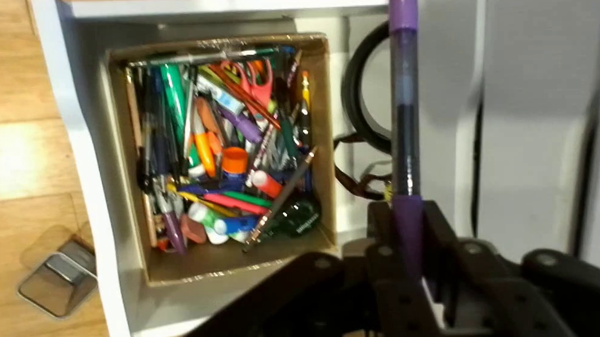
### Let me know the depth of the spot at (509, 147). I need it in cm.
Depth: 29.9 cm.

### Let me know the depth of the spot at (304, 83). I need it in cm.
Depth: 48.1 cm.

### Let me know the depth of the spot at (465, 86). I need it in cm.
Depth: 34.1 cm.

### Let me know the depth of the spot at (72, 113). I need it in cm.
Depth: 37.2 cm.

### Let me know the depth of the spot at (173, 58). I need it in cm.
Depth: 43.7 cm.

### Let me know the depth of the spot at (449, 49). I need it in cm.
Depth: 35.7 cm.

